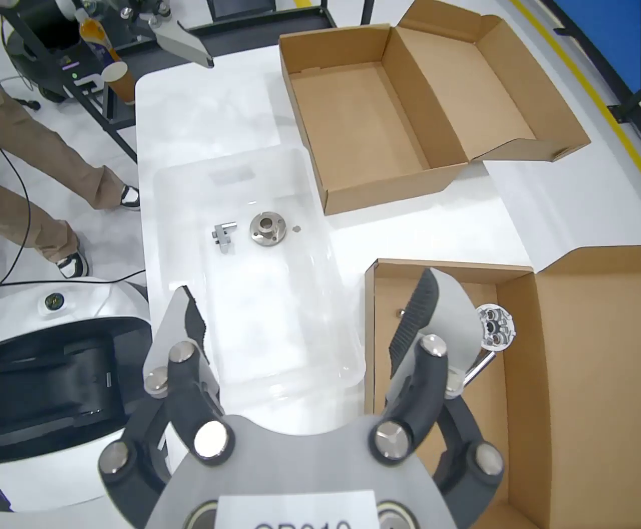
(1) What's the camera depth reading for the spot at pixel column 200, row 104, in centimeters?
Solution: Approx. 43.8 cm.
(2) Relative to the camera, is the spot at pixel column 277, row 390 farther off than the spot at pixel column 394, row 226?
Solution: No.
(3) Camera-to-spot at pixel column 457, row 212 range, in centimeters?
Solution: Approx. 39.5 cm.
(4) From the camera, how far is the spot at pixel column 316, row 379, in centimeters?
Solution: Approx. 32.5 cm.
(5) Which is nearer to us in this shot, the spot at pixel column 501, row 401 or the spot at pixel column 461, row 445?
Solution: The spot at pixel column 461, row 445.
